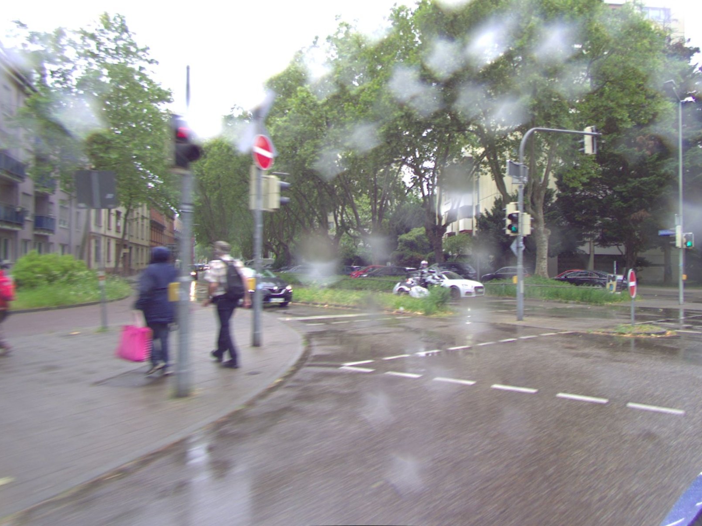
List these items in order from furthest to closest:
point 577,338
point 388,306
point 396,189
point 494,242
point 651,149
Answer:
point 396,189
point 494,242
point 651,149
point 388,306
point 577,338

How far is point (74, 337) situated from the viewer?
848cm

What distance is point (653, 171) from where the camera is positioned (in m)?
29.8

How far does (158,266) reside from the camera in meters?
5.81

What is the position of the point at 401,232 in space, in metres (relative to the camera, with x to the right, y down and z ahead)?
(7.74, -4.45, 66.42)

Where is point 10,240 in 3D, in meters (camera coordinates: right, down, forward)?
(-20.18, -1.27, 26.55)

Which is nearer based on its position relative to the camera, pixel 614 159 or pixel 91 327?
pixel 91 327

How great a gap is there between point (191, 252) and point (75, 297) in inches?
538

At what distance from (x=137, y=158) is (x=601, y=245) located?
4150 centimetres

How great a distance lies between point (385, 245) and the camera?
6685cm

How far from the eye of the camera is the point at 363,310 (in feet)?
46.0

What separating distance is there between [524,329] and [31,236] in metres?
31.5

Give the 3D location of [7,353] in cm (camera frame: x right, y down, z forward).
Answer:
(-543, 137, 711)

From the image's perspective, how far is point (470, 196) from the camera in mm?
49636

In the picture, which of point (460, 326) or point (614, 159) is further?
point (614, 159)

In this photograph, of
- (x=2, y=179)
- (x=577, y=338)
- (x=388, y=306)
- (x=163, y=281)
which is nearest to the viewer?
(x=163, y=281)

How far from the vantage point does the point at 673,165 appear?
28.0m

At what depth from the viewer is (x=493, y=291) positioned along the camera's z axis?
22259 millimetres

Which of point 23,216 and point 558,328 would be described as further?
point 23,216

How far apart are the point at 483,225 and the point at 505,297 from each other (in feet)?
61.5

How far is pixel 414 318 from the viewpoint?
11.7 metres

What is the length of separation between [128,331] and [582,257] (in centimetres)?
4720

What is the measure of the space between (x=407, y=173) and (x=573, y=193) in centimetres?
1479
